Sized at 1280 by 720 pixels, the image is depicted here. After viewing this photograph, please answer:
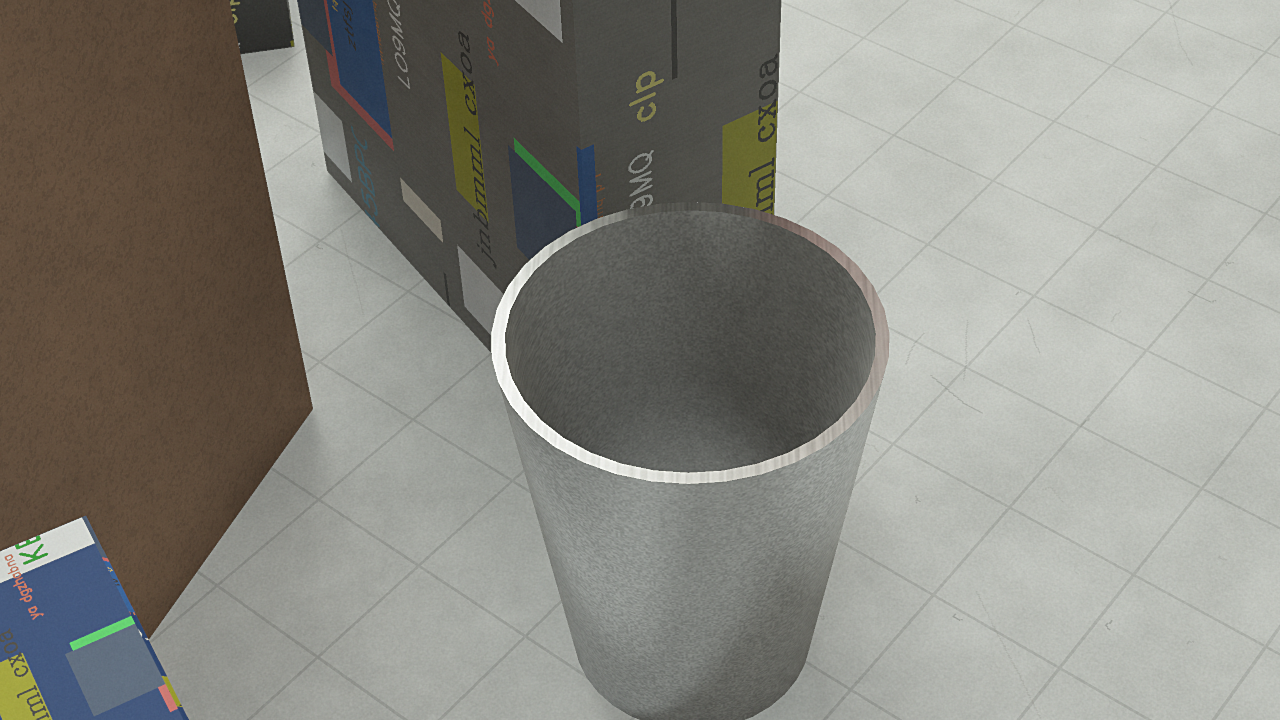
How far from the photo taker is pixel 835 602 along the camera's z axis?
52.1 centimetres

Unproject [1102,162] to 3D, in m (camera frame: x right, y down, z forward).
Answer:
(0.149, -0.063, 0.642)

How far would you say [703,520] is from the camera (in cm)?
42.0

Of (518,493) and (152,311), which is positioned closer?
(152,311)

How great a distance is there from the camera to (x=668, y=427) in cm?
50.8

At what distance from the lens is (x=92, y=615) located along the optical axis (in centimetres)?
31.6

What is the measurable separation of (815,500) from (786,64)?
28.4 centimetres

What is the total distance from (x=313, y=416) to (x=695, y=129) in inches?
6.03

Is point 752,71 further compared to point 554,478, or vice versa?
point 752,71

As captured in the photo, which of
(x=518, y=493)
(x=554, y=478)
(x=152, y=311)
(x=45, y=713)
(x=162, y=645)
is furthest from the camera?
(x=518, y=493)

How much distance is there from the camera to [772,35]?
19.14 inches

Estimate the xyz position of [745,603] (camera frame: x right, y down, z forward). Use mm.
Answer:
(24, 55, 450)

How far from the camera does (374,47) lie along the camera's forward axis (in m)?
0.56

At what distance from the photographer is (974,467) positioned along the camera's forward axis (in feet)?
1.81

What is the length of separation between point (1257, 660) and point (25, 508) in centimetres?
30.2

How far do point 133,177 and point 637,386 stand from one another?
5.17 inches

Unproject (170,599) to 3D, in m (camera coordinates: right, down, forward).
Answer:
(-0.123, 0.063, 0.523)

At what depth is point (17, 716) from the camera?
0.30m

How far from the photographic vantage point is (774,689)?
493mm

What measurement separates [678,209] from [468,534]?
0.403 feet

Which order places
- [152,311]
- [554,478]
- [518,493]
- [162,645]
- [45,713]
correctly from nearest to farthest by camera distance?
1. [45,713]
2. [554,478]
3. [152,311]
4. [162,645]
5. [518,493]

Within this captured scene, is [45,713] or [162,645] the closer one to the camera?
[45,713]

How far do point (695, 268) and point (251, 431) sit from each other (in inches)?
5.55
